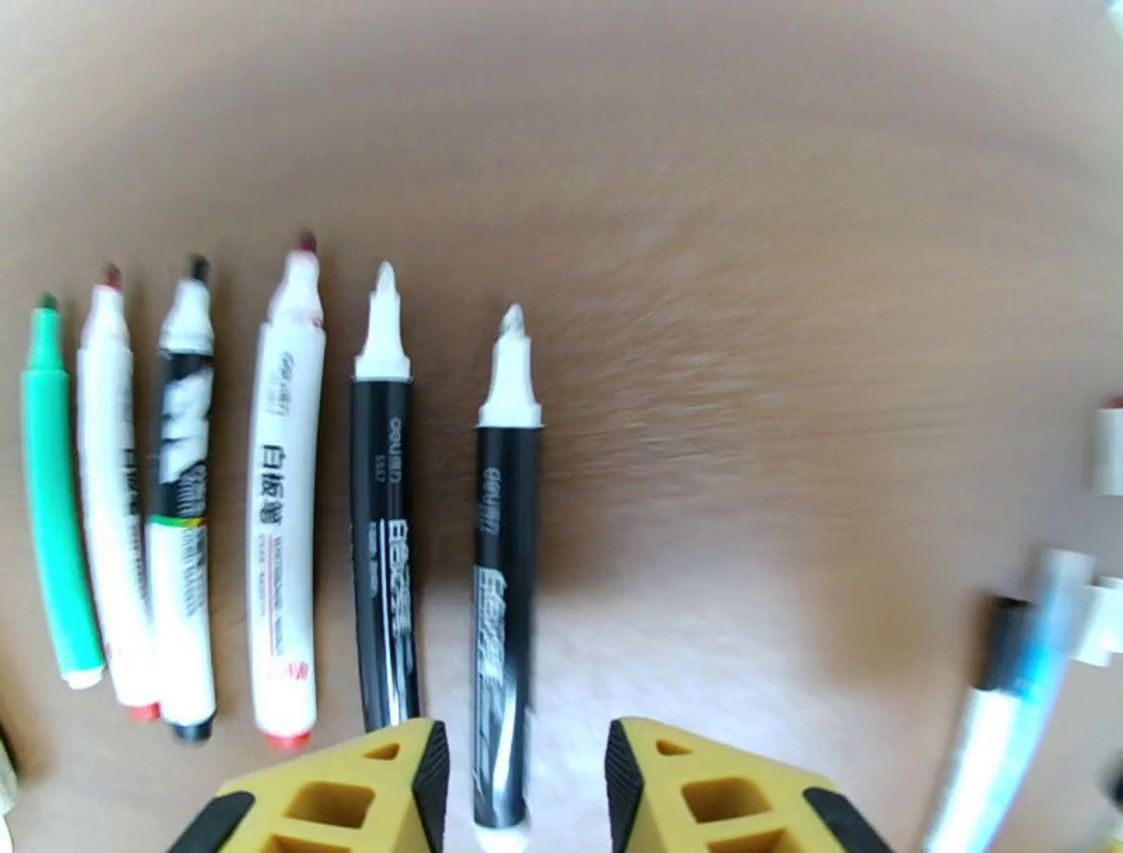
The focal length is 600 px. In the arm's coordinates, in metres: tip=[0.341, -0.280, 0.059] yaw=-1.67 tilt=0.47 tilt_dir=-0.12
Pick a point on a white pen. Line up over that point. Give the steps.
White pen: at (111, 501)
Going straight down, the gripper lands at: (539, 652)
Offset right in the picture: about -0.115 m
Offset up in the picture: about 0.033 m
Picture right, in the arm's axes = (cos(yaw), sin(yaw)) = (cos(-1.67), sin(-1.67)) = (-0.099, -0.995)
Picture up, in the arm's axes = (-sin(yaw), cos(yaw)) = (0.995, -0.099)
Move = offset right * picture right + offset up * picture up = -0.115 * (-0.099, -0.995) + 0.033 * (0.995, -0.099) = (0.044, 0.111) m
New position = tip + move = (0.341, -0.280) + (0.044, 0.111) = (0.385, -0.169) m
Distance to move = sqrt(0.044^2 + 0.111^2) = 0.119 m
Lined up before moving (within 0.02 m)? 0.119 >= 0.02, so no
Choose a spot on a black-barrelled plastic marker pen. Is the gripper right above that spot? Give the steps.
Black-barrelled plastic marker pen: at (508, 437)
Going straight down, the gripper lands at: (539, 652)
Offset right in the picture: about -0.007 m
Offset up in the picture: about 0.050 m
Picture right, in the arm's axes = (cos(yaw), sin(yaw)) = (cos(-1.67), sin(-1.67)) = (-0.099, -0.995)
Picture up, in the arm's axes = (-sin(yaw), cos(yaw)) = (0.995, -0.099)
Move = offset right * picture right + offset up * picture up = -0.007 * (-0.099, -0.995) + 0.050 * (0.995, -0.099) = (0.050, 0.002) m
New position = tip + move = (0.341, -0.280) + (0.050, 0.002) = (0.391, -0.278) m
Distance to move = sqrt(0.050^2 + 0.002^2) = 0.050 m
Lined up (within 0.02 m)? 0.050 >= 0.02, so no
